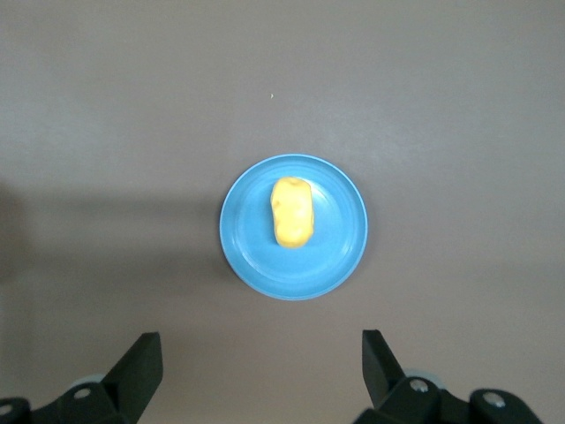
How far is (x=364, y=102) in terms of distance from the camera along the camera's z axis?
1.490 ft

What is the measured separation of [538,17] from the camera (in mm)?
437

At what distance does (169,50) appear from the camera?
45.2cm

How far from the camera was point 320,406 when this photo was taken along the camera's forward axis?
1.651 feet

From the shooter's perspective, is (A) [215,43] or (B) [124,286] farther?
(B) [124,286]

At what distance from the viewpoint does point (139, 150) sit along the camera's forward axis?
468 millimetres

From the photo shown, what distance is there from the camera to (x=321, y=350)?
1.621ft

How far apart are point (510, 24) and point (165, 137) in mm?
477

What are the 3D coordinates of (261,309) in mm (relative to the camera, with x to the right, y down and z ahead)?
(-33, 138, 490)

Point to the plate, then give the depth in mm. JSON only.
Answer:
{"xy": [335, 238], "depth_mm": 467}

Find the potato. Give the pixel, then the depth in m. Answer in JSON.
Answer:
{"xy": [292, 212], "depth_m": 0.423}

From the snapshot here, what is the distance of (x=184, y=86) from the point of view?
457mm

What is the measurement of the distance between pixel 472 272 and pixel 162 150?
0.46 m

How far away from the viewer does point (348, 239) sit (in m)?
0.46

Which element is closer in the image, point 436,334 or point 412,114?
point 412,114

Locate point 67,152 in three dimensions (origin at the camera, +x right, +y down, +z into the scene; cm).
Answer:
(-30.2, -8.5, 47.1)

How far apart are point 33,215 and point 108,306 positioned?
0.547 ft

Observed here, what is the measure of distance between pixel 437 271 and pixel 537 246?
0.14 metres

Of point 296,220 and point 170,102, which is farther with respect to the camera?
point 170,102
